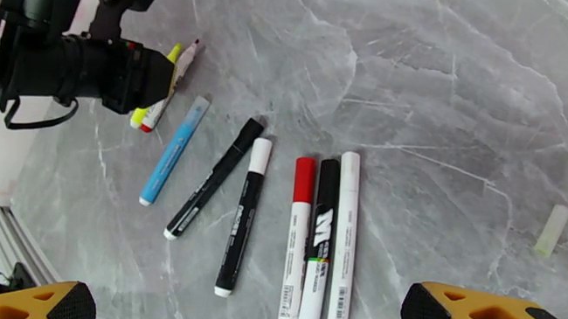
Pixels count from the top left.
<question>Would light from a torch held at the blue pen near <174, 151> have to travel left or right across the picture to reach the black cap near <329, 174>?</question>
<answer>right</answer>
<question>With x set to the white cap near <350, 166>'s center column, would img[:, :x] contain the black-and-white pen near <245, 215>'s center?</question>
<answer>yes</answer>
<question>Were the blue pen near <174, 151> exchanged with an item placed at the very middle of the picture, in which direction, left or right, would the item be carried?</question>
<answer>left</answer>
